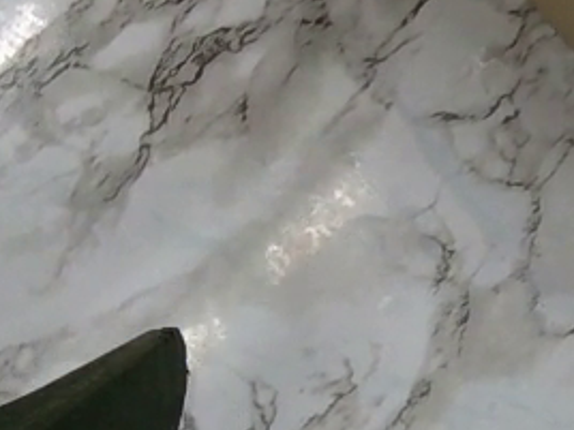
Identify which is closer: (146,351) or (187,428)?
(146,351)

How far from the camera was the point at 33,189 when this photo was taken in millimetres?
260

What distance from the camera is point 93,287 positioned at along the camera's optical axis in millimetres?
271

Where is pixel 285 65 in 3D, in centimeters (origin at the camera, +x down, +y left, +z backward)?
(-4.4, 0.0, -25.6)

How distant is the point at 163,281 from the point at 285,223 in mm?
42

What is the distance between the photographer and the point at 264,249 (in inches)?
10.75

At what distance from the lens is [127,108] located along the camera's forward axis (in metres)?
0.255

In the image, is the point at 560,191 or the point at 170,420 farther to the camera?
the point at 560,191

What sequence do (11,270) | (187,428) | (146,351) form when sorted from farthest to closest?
(187,428) > (11,270) > (146,351)

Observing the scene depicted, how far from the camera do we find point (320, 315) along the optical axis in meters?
0.282

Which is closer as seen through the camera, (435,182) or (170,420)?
(170,420)

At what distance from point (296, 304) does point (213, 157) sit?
56 mm

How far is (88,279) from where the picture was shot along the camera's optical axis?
0.270 metres

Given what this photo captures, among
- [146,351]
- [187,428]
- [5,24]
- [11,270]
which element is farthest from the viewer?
[187,428]

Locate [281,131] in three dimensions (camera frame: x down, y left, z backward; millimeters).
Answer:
(-25, 1, -262)

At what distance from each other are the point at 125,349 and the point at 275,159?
0.134m

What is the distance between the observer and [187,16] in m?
0.248

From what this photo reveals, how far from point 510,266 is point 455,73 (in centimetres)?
7.1

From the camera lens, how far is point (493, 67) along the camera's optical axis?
262 millimetres

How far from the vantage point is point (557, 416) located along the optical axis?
0.307 m

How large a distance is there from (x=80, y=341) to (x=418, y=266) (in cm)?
11.0

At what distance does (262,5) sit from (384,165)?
6.1 centimetres

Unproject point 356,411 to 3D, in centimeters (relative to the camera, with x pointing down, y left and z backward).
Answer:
(7.0, -2.5, -29.6)
